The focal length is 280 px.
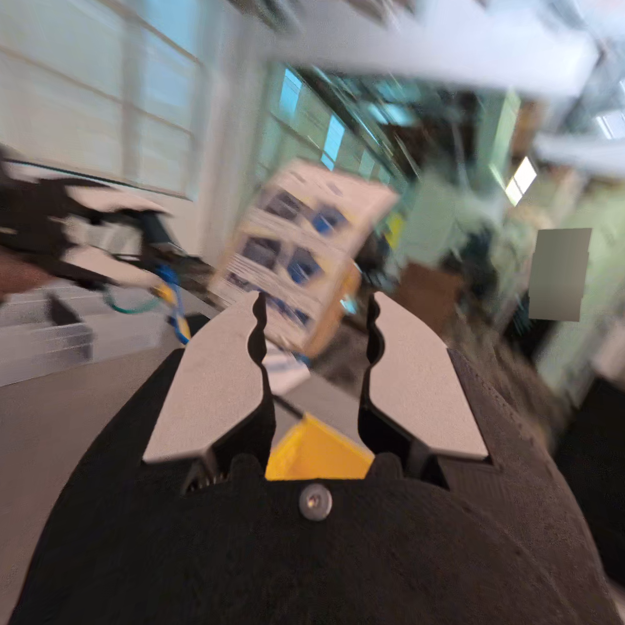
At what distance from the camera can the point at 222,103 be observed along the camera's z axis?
3.213 meters

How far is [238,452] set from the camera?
0.226 feet

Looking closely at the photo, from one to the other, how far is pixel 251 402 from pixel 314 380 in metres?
0.683

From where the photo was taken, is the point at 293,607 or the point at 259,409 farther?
the point at 259,409

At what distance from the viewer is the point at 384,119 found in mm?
4272

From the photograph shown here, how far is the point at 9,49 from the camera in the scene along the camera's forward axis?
6.331 ft

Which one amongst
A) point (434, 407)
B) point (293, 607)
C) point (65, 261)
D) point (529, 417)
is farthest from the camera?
point (529, 417)

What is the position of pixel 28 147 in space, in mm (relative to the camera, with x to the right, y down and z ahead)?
(-2197, -1278, 2188)

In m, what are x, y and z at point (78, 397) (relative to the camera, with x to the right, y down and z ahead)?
(-0.391, 0.142, 0.478)

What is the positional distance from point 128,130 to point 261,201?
2.961m

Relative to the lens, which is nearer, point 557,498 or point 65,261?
point 557,498

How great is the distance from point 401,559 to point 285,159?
5.204 m

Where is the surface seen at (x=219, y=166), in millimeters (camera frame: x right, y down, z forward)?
(-1142, -1801, 3418)

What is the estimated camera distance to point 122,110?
101.20 inches

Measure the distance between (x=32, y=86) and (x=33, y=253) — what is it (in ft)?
9.925

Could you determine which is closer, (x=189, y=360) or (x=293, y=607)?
(x=293, y=607)

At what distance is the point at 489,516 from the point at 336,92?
5.010 metres

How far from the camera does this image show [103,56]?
2.322m

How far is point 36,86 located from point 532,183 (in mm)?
5465

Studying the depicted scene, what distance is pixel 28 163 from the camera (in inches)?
86.75

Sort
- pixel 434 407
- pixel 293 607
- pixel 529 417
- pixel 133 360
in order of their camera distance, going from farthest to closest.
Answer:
pixel 529 417
pixel 133 360
pixel 434 407
pixel 293 607

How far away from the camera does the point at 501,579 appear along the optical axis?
4.1 cm

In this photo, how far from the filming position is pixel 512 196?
4.386 meters
